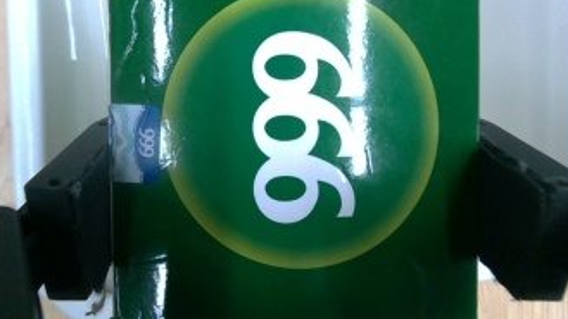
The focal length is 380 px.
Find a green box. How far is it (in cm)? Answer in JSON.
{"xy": [294, 12], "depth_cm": 7.6}
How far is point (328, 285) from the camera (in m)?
0.078
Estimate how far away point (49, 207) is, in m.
0.064
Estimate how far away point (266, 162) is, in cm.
7.7
